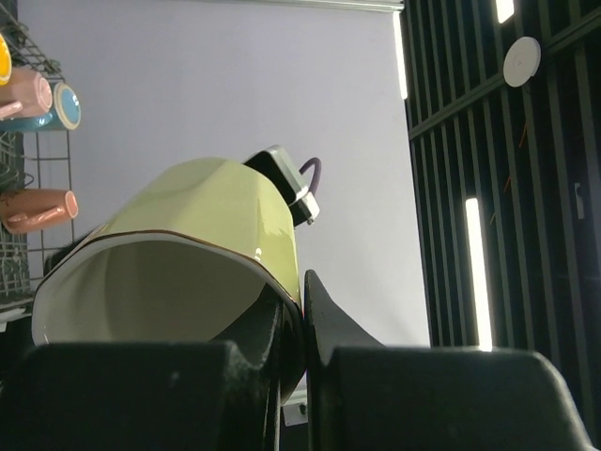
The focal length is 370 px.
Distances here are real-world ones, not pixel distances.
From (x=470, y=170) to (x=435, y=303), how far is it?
108.6 centimetres

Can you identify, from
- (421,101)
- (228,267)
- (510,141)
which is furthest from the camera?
(421,101)

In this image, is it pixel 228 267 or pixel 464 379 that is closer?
pixel 464 379

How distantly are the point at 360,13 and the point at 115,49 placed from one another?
63.5cm

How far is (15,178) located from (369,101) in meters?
0.82

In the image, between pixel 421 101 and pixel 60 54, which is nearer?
pixel 60 54

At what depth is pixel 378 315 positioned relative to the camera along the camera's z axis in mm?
964

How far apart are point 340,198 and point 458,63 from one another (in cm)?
194.0

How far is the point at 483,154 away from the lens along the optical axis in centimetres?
227.9

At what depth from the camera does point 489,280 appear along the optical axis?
2280 mm

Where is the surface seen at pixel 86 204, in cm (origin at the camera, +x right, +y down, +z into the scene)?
(-48.5, -5.2, 82.6)

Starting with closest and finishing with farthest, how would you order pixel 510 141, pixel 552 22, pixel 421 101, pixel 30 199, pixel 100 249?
pixel 100 249, pixel 30 199, pixel 552 22, pixel 510 141, pixel 421 101

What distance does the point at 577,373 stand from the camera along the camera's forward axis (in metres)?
1.82

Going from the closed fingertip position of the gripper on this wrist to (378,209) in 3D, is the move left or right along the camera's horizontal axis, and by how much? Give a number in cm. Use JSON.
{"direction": "right", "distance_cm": 20.7}

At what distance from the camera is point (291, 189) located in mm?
264

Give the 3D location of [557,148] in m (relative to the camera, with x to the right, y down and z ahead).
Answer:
(1.252, -0.384, 1.783)

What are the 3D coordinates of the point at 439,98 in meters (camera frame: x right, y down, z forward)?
(0.969, -0.903, 2.561)

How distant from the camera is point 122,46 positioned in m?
0.87

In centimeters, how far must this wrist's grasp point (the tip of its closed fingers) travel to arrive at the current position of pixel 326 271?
79.6

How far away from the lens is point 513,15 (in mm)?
1923

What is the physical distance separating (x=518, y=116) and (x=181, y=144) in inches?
74.06

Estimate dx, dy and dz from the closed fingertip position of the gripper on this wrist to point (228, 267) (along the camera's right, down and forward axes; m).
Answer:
(-0.029, -0.001, 0.014)

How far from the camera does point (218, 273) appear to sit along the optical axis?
0.17m

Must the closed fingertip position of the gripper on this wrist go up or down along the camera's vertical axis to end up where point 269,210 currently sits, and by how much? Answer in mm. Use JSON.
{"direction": "up", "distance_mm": 25}

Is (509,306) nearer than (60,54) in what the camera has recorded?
No

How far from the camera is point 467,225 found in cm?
245.6

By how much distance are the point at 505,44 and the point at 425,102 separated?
0.77 m
